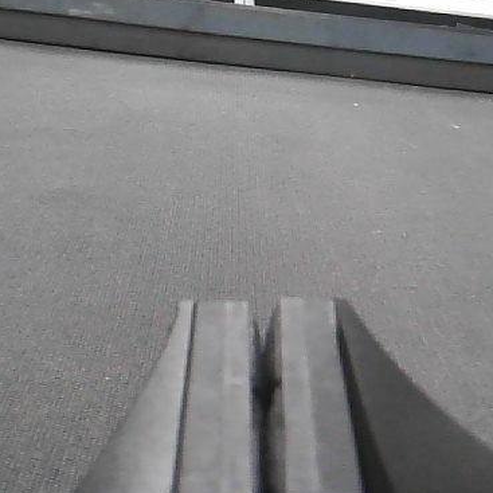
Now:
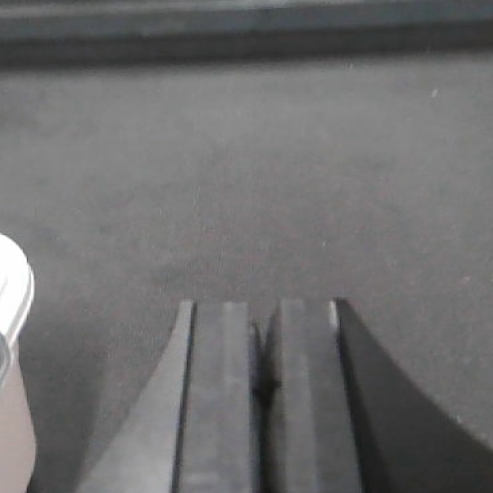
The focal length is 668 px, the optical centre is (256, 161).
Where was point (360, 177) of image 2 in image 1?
[277, 150]
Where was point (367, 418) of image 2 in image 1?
on the gripper
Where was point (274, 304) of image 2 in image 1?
[173, 229]
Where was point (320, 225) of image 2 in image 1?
[231, 177]
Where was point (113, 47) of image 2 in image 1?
[35, 22]
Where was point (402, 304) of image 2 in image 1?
[310, 243]
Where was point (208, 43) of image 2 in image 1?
[136, 34]
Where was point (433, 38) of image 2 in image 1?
[357, 65]
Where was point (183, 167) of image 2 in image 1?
[91, 121]
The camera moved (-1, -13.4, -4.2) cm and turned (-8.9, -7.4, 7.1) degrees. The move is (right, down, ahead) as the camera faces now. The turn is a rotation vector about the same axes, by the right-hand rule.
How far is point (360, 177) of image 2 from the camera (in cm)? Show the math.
Same point in image 1: (277, 150)
Lens distortion: small
With the camera's turn undone = (277, 150) rotated by (8.9, 7.4, -7.1) degrees = (357, 36)
Shift in y = 36 - 177 = -141 px
Pixels from centre = 36 - 161 = -125 px
Depth = (focal length · move down - pixels from centre · move ahead) / shift = (668 · (-13.4) - (-125) · (-4.2)) / (-141) = (-8951.2 - 525) / (-141) = -9476.2 / (-141) = 67.2 cm
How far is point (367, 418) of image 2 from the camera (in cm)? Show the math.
Same point in image 1: it moves with the camera, so can't triangulate
Depth ≈ 8.1 cm
